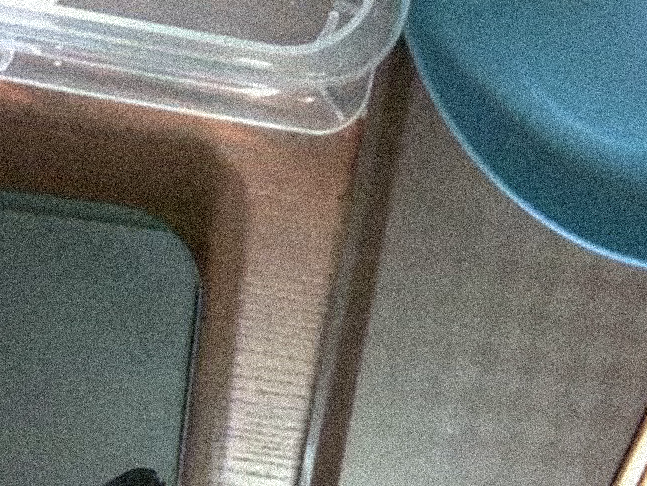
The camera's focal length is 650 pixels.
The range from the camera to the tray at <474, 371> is 24.2 centimeters.
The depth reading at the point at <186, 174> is 24.1 centimeters.
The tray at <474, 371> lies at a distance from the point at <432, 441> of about 3.2 centimeters.
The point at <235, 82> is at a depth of 23.8 centimeters.
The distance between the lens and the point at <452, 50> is 22.5 centimeters.
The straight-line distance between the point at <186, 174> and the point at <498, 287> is 12.1 centimeters.
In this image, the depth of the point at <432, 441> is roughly 24.5 centimeters.
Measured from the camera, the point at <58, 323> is 24.6 centimeters away.
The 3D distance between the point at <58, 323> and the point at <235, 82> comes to 10.6 centimeters.
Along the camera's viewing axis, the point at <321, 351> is 24.4 centimeters out.
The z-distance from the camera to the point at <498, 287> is 23.9 centimeters.
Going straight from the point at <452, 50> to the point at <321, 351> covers 11.9 centimeters.
